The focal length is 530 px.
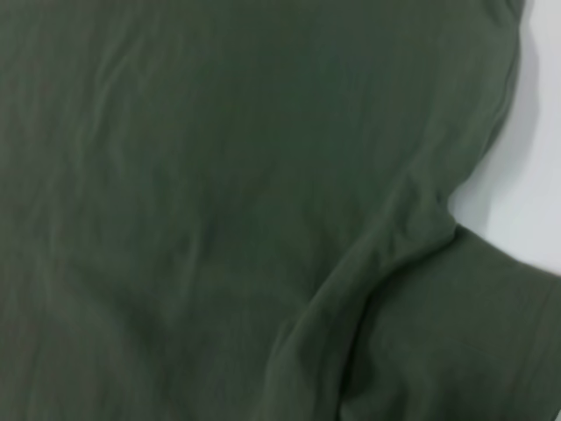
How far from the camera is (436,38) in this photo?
0.295 meters

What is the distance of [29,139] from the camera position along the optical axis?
366mm

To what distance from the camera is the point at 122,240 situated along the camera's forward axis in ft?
0.997

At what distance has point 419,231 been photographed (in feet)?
0.810

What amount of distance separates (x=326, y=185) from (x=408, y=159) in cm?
4.3

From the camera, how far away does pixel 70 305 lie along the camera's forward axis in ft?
0.974

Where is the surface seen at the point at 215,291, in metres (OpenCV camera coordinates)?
(-0.036, 0.041, 0.271)

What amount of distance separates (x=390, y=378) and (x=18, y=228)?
0.796 ft

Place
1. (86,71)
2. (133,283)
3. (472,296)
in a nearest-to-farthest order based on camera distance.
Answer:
(472,296), (133,283), (86,71)

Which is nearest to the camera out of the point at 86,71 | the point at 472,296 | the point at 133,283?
the point at 472,296

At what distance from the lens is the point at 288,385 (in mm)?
237

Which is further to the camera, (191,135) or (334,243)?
(191,135)

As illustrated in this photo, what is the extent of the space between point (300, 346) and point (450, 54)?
0.565 feet

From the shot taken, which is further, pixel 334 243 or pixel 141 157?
pixel 141 157

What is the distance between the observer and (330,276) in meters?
0.249

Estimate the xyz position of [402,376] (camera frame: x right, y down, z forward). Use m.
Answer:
(0.050, 0.070, 0.228)

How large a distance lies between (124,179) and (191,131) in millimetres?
50

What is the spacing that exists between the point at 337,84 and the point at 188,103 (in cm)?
9.6

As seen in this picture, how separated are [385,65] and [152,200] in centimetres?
15.4

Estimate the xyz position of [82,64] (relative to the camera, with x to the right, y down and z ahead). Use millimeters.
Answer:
(-145, -105, 382)

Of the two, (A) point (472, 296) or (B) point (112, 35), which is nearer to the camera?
(A) point (472, 296)

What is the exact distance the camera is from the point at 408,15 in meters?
0.310

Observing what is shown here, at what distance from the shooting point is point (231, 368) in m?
0.250
